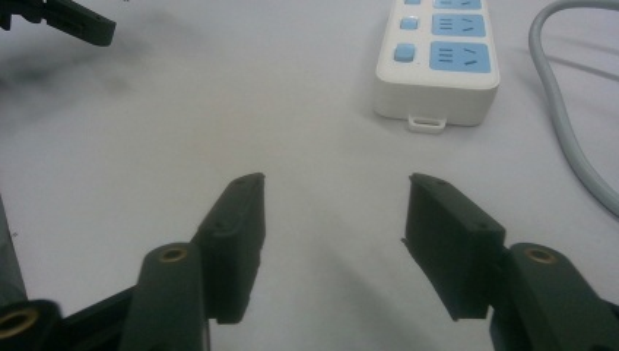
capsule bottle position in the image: Not in this picture
depth to the surface at (450,201): 8.1 cm
power strip position in the image: (438,62)
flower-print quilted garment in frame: No
straight-line distance the surface at (285,281) to the surface at (584,258): 13.0 cm
